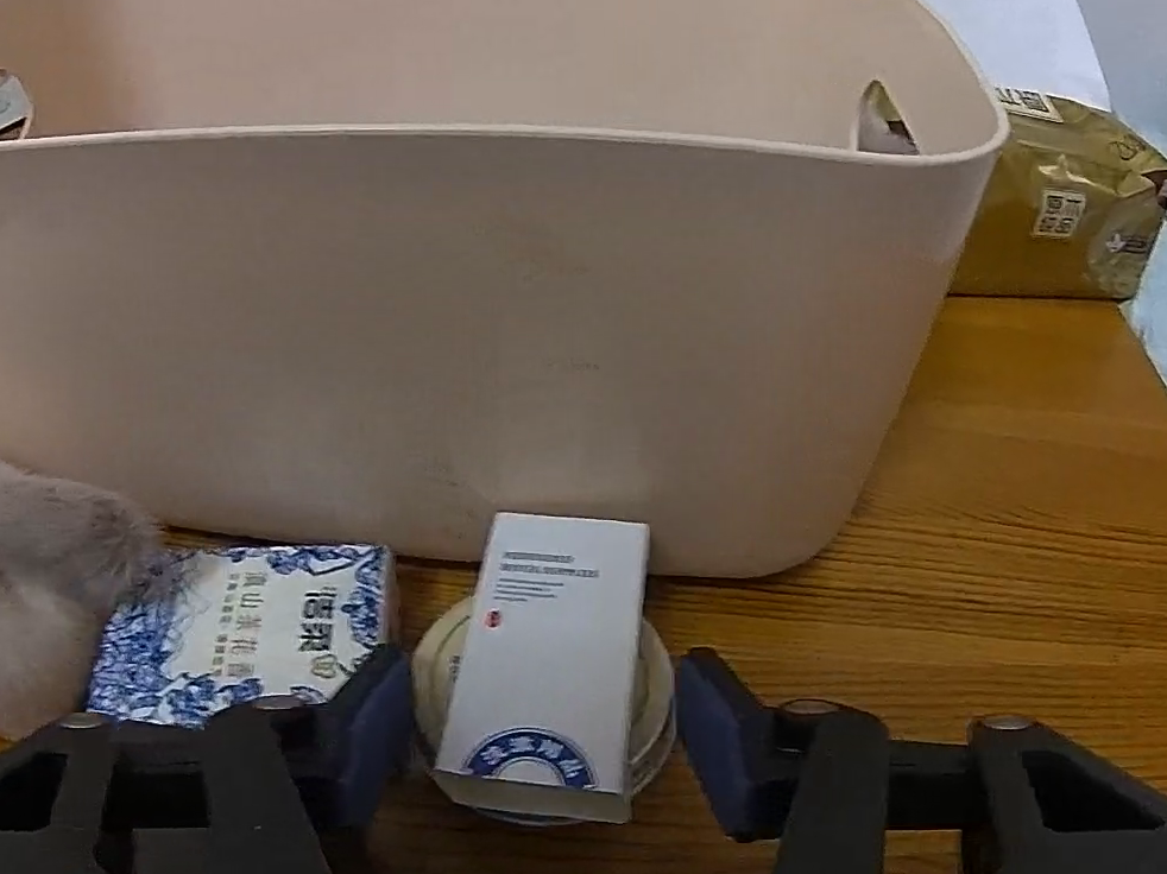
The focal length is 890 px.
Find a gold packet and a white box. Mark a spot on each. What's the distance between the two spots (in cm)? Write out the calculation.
Gold packet: at (1077, 194), depth: about 27.3 cm
White box: at (542, 692), depth: about 13.7 cm
Gap across the image: about 23.4 cm
Depth gap = 27.3 - 13.7 = 13.6 cm
Total distance = sqrt(gap across the image^2 + depth gap^2) = sqrt(23.4^2 + 13.6^2) = 27.1 cm
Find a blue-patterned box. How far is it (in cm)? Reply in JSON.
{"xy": [239, 622], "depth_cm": 17.4}
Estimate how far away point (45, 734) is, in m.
0.081
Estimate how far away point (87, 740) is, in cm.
8.1
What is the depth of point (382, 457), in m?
0.174
